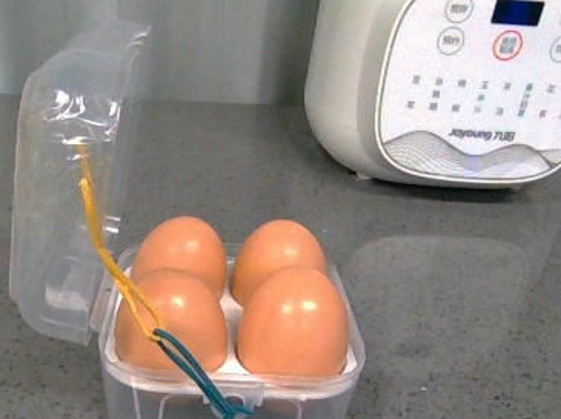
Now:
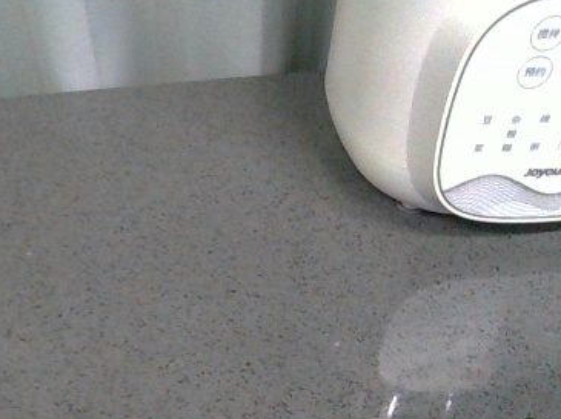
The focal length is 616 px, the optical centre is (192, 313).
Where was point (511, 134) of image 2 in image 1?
[435, 94]
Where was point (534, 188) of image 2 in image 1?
[458, 147]
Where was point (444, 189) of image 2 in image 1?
[384, 141]
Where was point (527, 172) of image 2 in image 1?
[451, 132]
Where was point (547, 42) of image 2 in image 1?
[458, 15]
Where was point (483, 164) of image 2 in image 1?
[415, 120]
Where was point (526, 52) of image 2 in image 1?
[442, 23]
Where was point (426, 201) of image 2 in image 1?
[372, 161]
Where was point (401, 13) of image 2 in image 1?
[355, 1]
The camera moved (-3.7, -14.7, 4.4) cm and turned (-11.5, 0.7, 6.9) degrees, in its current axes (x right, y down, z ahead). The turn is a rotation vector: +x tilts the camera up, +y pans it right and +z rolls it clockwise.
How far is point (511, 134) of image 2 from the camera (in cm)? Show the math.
Same point in image 1: (435, 94)
Lens distortion: small
Without the rotation = (435, 94) rotated by (11.5, -0.7, -6.9) degrees = (413, -88)
Shift in y = -88 - 134 = -222 px
Pixels from centre = -88 - 313 = -401 px
Depth = (focal length * move down - pixels from centre * move ahead) / shift = (616 * (-14.7) - (-401) * 4.4) / (-222) = (-9055.2 - (-1764.4)) / (-222) = -7290.8 / (-222) = 32.8 cm
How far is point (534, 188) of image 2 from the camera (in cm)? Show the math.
Same point in image 1: (458, 147)
Lens distortion: small
Without the rotation = (458, 147) rotated by (11.5, -0.7, -6.9) degrees = (440, -28)
Shift in y = -28 - 188 = -216 px
Pixels from centre = -28 - 313 = -341 px
Depth = (focal length * move down - pixels from centre * move ahead) / shift = (616 * (-14.7) - (-341) * 4.4) / (-216) = (-9055.2 - (-1500.4)) / (-216) = -7554.8 / (-216) = 35.0 cm
